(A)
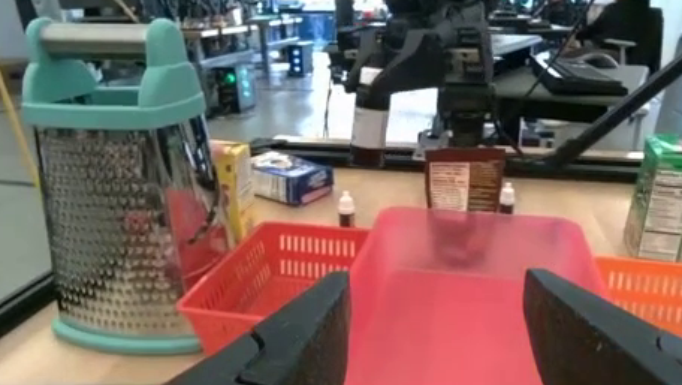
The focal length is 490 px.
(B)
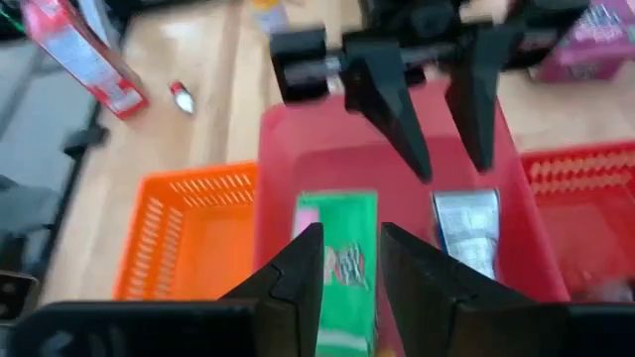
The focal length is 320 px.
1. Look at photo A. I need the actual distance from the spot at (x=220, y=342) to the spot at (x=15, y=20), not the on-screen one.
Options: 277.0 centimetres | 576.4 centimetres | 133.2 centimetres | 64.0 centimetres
576.4 centimetres
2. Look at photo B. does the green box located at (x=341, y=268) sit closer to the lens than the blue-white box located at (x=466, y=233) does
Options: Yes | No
Yes
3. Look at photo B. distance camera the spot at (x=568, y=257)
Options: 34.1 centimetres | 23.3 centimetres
23.3 centimetres
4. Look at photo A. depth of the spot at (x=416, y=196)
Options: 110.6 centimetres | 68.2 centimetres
68.2 centimetres
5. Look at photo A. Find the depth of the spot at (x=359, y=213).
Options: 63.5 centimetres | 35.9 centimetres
63.5 centimetres
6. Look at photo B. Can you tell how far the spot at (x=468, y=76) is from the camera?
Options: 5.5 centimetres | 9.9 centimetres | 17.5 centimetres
17.5 centimetres
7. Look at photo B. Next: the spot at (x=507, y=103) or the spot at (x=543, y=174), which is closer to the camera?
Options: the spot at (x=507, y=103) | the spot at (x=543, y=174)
the spot at (x=543, y=174)
